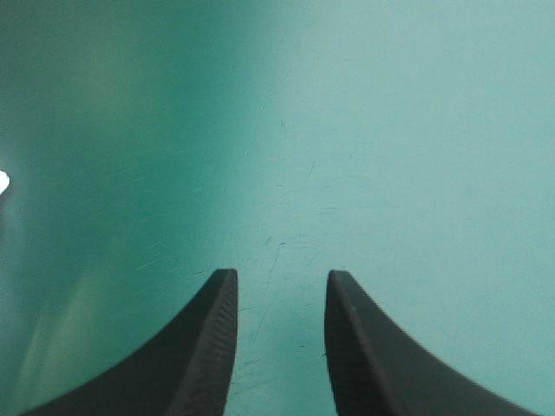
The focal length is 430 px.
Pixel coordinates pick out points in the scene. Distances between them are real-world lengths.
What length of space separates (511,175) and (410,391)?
0.38 meters

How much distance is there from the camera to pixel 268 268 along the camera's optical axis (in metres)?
0.39

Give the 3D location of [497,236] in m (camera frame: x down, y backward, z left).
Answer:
(0.042, -0.379, -0.194)

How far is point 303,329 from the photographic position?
0.37 meters

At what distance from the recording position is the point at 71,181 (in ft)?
1.38

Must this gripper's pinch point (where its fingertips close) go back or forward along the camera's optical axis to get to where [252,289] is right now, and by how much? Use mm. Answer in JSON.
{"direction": "forward", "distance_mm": 258}

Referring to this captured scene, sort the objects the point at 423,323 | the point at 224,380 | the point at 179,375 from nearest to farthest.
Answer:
the point at 179,375
the point at 224,380
the point at 423,323

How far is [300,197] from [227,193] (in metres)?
0.07

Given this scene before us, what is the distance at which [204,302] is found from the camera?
0.10 m

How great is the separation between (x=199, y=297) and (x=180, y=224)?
310mm

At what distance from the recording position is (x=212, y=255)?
39.1 cm

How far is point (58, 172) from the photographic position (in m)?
0.42

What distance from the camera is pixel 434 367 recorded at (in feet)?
0.24

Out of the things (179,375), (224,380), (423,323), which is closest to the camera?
(179,375)

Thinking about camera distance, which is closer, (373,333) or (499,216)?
(373,333)

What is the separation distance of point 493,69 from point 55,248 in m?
0.46

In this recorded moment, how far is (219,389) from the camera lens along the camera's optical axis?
0.10 meters

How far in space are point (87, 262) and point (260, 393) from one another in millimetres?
193

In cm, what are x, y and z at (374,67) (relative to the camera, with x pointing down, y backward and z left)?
(-12.3, -43.9, -9.9)

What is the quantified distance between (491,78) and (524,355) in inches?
10.08

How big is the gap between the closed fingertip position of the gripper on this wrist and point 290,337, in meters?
0.26

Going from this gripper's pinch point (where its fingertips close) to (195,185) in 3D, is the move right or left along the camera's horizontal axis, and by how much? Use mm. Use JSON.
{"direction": "left", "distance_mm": 79}

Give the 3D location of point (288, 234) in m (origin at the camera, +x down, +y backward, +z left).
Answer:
(0.043, -0.393, -0.011)

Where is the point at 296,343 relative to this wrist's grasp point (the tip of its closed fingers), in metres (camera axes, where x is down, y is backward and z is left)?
(0.100, -0.244, -0.015)

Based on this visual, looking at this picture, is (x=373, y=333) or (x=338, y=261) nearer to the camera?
(x=373, y=333)

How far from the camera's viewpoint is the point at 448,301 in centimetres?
36.6

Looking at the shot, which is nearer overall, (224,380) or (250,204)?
(224,380)
